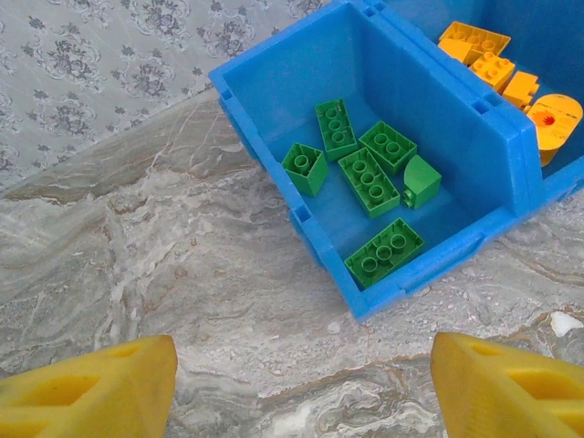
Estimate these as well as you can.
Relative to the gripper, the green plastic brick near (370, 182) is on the right.
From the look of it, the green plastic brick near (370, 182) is 35.2 centimetres from the camera.
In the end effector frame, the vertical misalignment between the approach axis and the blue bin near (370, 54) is 6.8 centimetres up.
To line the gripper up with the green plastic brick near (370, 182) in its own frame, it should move 6.8 centimetres right and 4.8 centimetres down.
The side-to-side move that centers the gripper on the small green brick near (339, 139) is 4.0 centimetres right.
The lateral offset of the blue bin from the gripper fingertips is 6.5 centimetres right.
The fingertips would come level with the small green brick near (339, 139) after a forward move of 30.6 centimetres.
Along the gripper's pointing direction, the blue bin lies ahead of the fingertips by 30.4 centimetres.
